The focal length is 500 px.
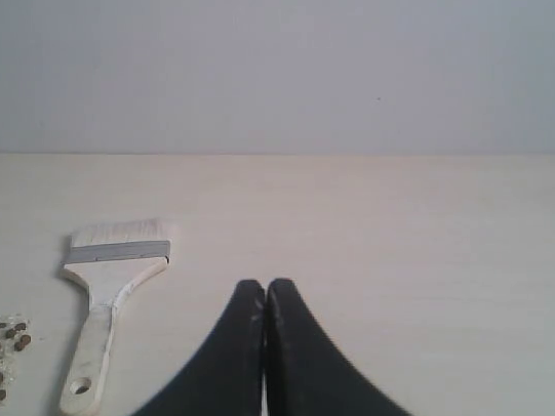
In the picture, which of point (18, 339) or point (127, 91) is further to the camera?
point (127, 91)

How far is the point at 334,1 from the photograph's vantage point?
579mm

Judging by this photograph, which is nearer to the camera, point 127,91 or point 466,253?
point 466,253

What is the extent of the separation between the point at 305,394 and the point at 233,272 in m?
0.399

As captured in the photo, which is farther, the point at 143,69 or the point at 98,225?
the point at 143,69

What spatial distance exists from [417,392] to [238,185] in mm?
329

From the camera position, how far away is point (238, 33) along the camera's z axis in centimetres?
60.6

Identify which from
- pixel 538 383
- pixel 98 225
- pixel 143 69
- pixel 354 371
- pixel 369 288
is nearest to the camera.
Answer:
pixel 354 371

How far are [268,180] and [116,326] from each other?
0.273 meters

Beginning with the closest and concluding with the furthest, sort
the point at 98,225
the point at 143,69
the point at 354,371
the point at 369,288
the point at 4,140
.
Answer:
1. the point at 354,371
2. the point at 369,288
3. the point at 98,225
4. the point at 143,69
5. the point at 4,140

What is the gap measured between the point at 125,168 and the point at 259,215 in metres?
0.215

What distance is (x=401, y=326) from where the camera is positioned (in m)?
0.410

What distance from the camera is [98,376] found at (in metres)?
0.362

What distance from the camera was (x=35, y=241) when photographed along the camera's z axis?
51.4 centimetres

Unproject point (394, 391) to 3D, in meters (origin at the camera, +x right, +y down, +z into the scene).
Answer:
(0.079, 0.125, 0.357)

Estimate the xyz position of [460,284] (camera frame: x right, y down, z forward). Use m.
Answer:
(0.159, 0.066, 0.454)

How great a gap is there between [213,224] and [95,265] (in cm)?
12.5

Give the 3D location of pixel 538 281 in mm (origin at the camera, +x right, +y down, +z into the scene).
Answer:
(228, 63, 459)

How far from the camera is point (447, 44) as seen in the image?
59.9 cm

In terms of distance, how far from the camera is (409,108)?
64.6cm

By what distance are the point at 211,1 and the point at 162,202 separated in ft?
0.807

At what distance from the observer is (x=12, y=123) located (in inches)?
27.30

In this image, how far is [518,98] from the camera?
632 millimetres
